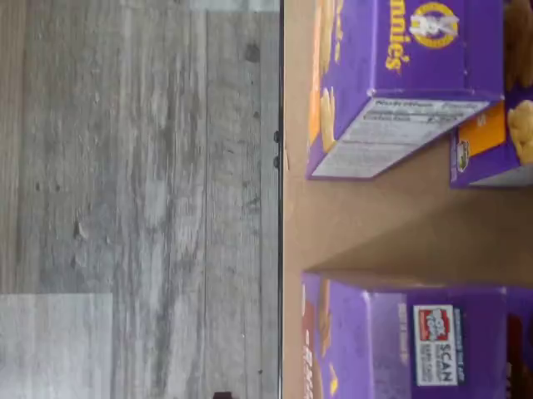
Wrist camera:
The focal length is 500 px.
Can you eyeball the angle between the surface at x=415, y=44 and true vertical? 85 deg
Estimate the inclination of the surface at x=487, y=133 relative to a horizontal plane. 87 deg
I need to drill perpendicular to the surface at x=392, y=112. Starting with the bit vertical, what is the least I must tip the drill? 90 deg
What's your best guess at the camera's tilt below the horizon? 84 deg
